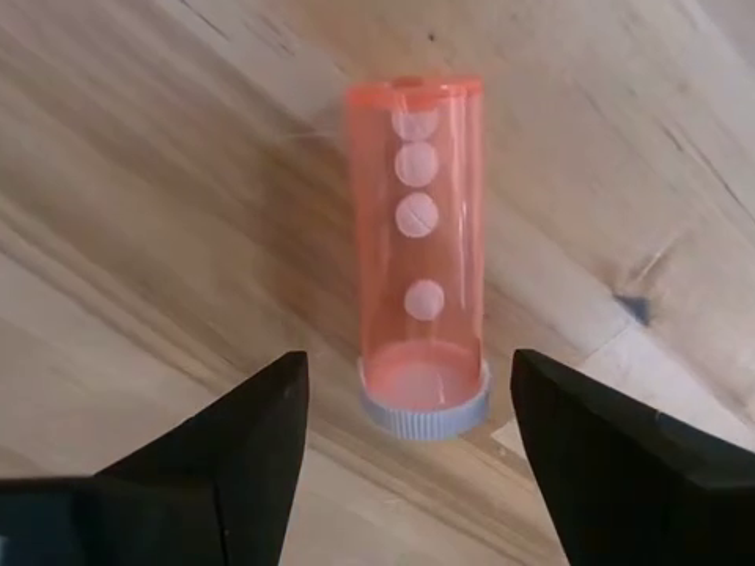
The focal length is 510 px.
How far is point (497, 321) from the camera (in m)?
0.115
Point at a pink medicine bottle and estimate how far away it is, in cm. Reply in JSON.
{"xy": [412, 115], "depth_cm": 8.6}
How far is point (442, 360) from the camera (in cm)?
10.3
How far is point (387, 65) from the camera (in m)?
0.091
